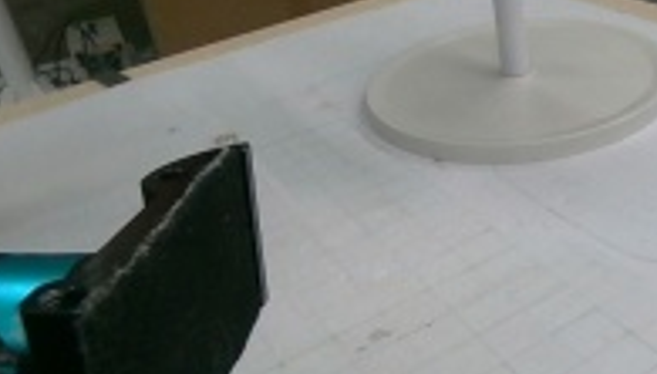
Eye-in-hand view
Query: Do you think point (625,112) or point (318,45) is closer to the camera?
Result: That's point (625,112).
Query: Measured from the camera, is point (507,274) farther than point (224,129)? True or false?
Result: false
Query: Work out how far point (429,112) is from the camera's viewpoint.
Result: Roughly 45.8 centimeters from the viewpoint.
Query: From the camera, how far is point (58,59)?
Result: Somewhere near 237.2 centimeters.
